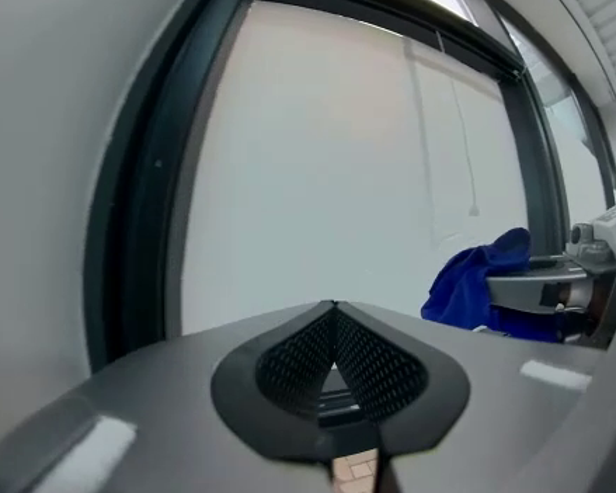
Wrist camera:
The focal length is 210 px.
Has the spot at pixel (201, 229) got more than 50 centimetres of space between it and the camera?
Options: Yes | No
No
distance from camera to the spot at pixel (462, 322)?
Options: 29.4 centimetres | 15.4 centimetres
15.4 centimetres
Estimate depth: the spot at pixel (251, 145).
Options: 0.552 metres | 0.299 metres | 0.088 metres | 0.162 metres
0.299 metres
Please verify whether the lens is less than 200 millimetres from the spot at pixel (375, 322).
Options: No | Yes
Yes
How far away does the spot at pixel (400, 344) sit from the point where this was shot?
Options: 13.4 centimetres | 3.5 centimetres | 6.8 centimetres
6.8 centimetres
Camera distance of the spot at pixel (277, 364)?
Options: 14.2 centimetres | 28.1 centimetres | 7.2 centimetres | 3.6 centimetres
7.2 centimetres
